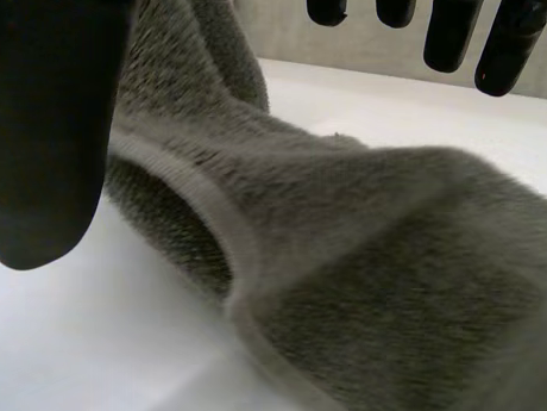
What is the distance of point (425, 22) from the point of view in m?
0.66

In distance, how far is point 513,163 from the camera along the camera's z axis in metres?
0.39

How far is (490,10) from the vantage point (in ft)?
1.95

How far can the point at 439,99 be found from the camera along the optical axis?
0.59m

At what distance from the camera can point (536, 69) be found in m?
0.58

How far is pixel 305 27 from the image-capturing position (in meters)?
0.80
